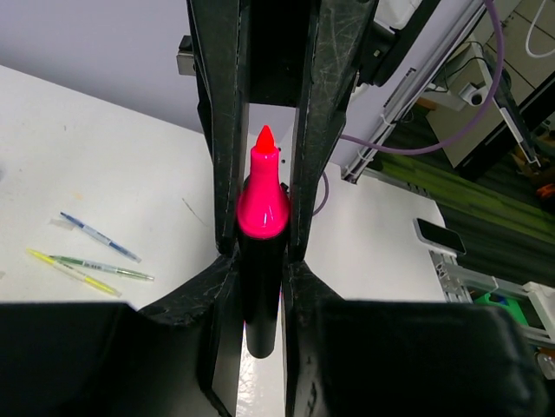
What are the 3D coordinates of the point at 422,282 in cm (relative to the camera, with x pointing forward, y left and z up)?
(75.7, -32.4, -15.9)

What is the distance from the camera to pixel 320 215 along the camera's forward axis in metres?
0.770

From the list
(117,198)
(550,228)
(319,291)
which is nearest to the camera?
(319,291)

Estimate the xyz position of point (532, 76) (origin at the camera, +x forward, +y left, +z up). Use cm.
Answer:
(271.9, -205.4, 108.5)

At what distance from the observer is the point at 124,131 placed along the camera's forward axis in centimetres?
70.2

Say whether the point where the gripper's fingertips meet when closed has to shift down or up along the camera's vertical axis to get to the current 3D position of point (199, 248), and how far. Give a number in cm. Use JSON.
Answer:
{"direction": "down", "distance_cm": 4.8}

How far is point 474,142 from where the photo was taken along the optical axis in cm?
308.7

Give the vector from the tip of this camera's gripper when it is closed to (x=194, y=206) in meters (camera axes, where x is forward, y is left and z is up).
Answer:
(0.497, 0.151, 0.026)

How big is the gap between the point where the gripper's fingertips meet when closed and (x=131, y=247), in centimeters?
45.4

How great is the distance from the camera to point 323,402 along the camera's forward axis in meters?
0.030

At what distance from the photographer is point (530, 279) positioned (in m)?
2.567

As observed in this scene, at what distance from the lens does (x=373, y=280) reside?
0.704m

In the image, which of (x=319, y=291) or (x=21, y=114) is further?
(x=21, y=114)

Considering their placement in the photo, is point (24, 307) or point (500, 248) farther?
point (500, 248)

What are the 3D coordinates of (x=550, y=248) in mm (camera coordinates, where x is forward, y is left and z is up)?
(3040, -2462, -337)

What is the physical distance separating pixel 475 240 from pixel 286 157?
2481mm

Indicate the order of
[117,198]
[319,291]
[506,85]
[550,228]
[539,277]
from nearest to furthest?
[319,291], [117,198], [506,85], [539,277], [550,228]

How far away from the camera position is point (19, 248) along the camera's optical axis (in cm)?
47.2

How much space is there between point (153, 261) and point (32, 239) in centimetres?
17.1

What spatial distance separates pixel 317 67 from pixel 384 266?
70.5 centimetres

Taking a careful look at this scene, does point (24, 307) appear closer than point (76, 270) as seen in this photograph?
Yes

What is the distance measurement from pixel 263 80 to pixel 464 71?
82.9cm

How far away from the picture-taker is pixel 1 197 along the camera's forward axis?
0.509 m

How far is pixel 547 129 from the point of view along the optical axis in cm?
426.6

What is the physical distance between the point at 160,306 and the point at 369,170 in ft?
3.149

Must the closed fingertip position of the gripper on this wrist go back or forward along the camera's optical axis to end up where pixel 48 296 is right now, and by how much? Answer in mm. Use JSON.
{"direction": "forward", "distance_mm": 298}
